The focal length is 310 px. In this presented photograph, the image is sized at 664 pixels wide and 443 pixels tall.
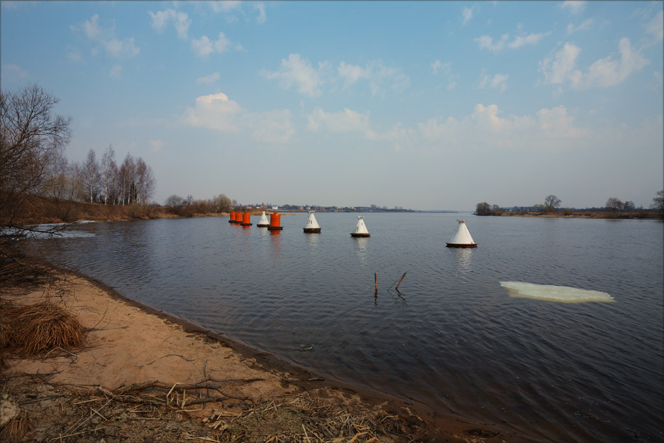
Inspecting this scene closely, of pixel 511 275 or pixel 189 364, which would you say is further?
pixel 511 275

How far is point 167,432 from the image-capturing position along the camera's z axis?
11.4 ft

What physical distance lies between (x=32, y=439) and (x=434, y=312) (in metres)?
9.60

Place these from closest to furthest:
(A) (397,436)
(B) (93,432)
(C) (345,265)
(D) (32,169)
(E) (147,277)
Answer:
1. (B) (93,432)
2. (A) (397,436)
3. (D) (32,169)
4. (E) (147,277)
5. (C) (345,265)

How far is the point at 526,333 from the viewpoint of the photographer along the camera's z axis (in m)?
8.69

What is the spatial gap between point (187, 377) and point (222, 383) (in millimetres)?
706

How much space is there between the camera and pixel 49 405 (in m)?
3.86

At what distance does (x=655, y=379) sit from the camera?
648 centimetres

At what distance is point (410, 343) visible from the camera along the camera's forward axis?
25.7 ft

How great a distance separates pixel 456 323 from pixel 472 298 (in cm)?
321

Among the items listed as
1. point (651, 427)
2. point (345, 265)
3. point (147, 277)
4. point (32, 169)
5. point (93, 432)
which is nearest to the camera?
point (93, 432)

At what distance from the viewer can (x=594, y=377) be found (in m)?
6.45

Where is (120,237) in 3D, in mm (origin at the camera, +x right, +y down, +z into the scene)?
(-22103, 1625, 32375)

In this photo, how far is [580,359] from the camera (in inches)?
286

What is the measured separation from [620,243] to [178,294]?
43.6m

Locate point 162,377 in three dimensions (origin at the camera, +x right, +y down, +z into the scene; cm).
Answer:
(-285, 263, 521)

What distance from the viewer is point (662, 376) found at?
664 cm

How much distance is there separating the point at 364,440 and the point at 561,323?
29.0ft

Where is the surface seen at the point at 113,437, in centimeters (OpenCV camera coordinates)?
(-231, 229, 329)

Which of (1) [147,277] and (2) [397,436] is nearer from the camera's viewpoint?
(2) [397,436]

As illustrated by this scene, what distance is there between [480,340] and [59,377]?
8.76 meters

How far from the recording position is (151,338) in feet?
23.3

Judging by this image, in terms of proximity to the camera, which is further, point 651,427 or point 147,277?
point 147,277
